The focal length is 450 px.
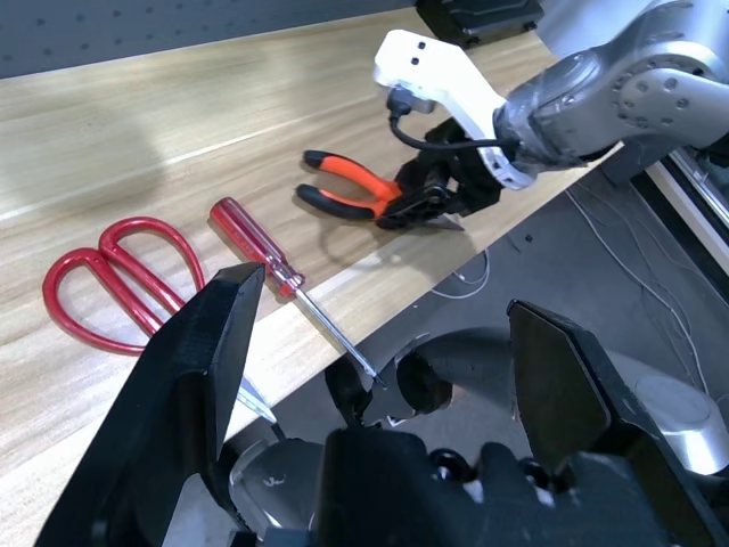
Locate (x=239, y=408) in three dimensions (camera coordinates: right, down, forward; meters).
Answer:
(-0.076, 0.083, 0.288)

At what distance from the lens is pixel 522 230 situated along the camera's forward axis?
57.26 inches

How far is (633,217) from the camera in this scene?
1.726 metres

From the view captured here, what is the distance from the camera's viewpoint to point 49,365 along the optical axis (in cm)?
26.0

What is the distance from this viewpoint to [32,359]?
258 millimetres

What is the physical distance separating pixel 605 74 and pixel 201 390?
0.821ft

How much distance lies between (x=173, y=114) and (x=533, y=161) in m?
0.279

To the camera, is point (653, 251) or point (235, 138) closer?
point (235, 138)

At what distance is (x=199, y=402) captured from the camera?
0.080 metres

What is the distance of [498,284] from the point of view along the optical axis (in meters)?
1.317

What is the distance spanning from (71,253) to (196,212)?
8.7 cm

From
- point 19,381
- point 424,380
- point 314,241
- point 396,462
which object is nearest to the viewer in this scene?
point 396,462

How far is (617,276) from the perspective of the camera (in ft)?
5.040

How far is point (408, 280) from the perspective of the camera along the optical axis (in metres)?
0.380

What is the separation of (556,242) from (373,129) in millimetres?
1231

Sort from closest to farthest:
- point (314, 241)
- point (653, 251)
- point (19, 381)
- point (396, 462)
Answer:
point (396, 462) < point (19, 381) < point (314, 241) < point (653, 251)

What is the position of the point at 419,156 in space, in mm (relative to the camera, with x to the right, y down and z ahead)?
(46, -93, 344)

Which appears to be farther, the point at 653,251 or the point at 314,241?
the point at 653,251

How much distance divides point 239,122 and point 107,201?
5.08 inches

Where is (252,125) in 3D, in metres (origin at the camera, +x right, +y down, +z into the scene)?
(-0.093, -0.131, 0.389)

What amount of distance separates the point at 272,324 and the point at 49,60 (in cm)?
23.7

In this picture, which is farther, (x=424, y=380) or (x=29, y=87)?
(x=424, y=380)

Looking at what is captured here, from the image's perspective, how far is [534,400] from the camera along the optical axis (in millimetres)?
107
